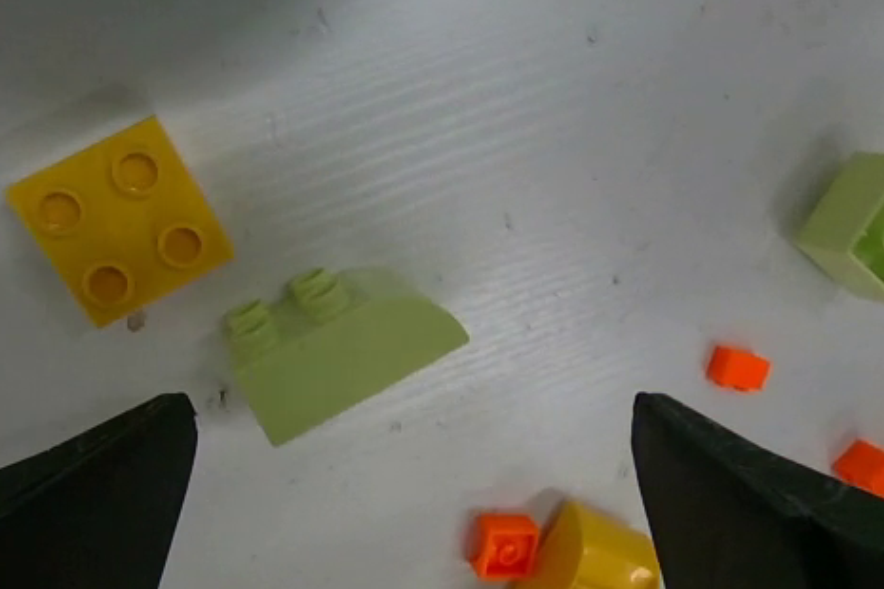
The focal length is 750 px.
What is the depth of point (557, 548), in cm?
21.1
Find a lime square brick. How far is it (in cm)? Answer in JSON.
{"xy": [881, 227], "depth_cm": 20.4}
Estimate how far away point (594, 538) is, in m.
0.207
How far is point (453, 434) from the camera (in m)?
0.202
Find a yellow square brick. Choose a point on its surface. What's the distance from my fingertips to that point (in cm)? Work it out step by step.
Where the fingertips would meet: at (407, 411), depth ≈ 14.9 cm
Yellow square brick: at (118, 219), depth ≈ 14.4 cm
Ahead = object depth - fingertip depth = 14.4 - 14.9 = -0.5 cm
Right of the fingertips ≈ -5.6 cm
Down from the fingertips ≈ -3.8 cm
Distance = √(ahead² + right² + down²) = √((-0.5)² + (-5.6)² + (-3.8)²) = 6.8 cm
